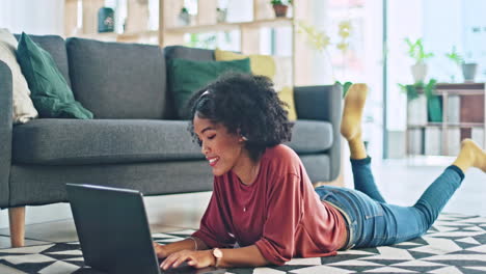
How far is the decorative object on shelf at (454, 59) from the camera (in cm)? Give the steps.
Opposite edges: (445, 53), (461, 67)
Actual size ≈ 22.0 cm
Apparent size = √((461 − 445)² + (67 − 53)²) = 21 px
Focal length ≈ 660 px
Distance from the camera = focal length × actual size / apparent size = 660 × 22.0 / 21 = 691.4 cm
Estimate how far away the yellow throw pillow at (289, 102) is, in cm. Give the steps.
Opposite edges: (286, 86), (291, 121)
Actual size ≈ 20.4 cm
Apparent size = √((291 − 286)² + (121 − 86)²) = 35 px
Distance from the camera = focal length × actual size / apparent size = 660 × 20.4 / 35 = 384.7 cm
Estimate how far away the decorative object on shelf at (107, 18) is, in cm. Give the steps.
Opposite edges: (106, 6), (105, 32)
Actual size ≈ 22.7 cm
Apparent size = √((106 − 105)² + (32 − 6)²) = 26 px
Distance from the camera = focal length × actual size / apparent size = 660 × 22.7 / 26 = 576.2 cm
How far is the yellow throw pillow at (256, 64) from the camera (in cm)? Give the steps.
Opposite edges: (214, 51), (276, 68)
Actual size ≈ 37.7 cm
Apparent size = √((276 − 214)² + (68 − 51)²) = 64 px
Distance from the camera = focal length × actual size / apparent size = 660 × 37.7 / 64 = 388.8 cm
